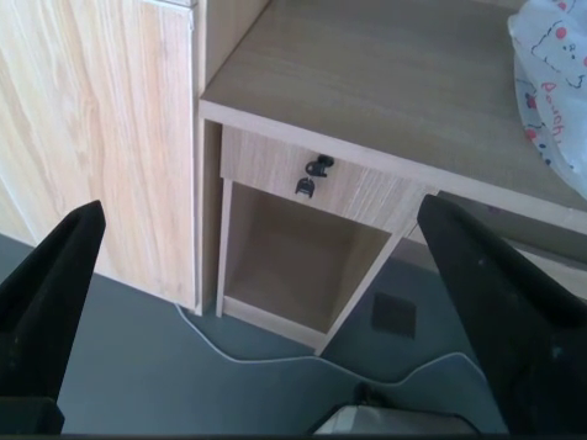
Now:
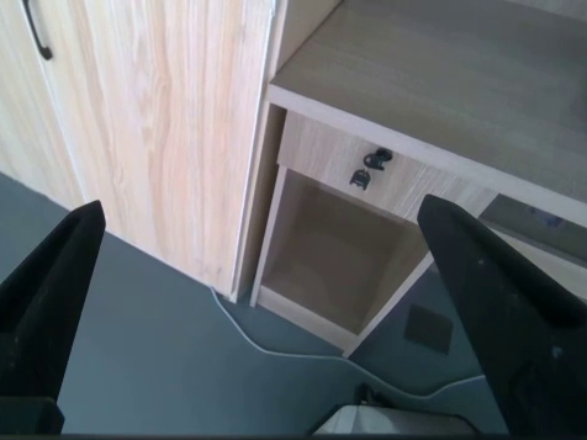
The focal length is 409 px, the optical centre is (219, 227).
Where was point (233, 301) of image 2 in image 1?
[199, 314]
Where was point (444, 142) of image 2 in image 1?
[382, 144]
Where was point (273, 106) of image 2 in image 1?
[207, 122]
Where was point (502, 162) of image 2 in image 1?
[439, 158]
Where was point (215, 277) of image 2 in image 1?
[176, 293]
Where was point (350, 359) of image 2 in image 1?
[322, 356]
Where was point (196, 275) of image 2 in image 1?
[157, 293]
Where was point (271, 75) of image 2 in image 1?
[201, 90]
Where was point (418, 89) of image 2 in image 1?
[352, 90]
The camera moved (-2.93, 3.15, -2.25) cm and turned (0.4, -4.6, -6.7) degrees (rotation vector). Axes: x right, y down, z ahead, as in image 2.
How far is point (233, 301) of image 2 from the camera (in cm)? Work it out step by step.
Match in image 1: (199, 314)
Lens distortion: small
Corrected for the turn = (199, 314) rotated by (-0.4, 4.6, 6.7) degrees = (222, 316)
Disparity in y = 316 − 301 = 15 px
Pixels from centre = 316 − 227 = 89 px
Depth = (focal length × move down − pixels from centre × move ahead) / disparity = (409 × 3.15 − 89 × (-2.25)) / 15 = (1288.35 − (-200.25)) / 15 = 1488.6 / 15 = 99.2 cm
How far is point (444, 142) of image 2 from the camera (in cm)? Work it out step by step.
Match in image 1: (382, 144)
Lens distortion: small
Corrected for the turn = (382, 144) rotated by (-0.4, 4.6, 6.7) degrees = (430, 166)
Disparity in y = 166 − 142 = 24 px
Pixels from centre = 166 − 227 = -61 px
Depth = (focal length × move down − pixels from centre × move ahead) / disparity = (409 × 3.15 − (-61) × (-2.25)) / 24 = (1288.35 − 137.25) / 24 = 1151.1 / 24 = 48.0 cm
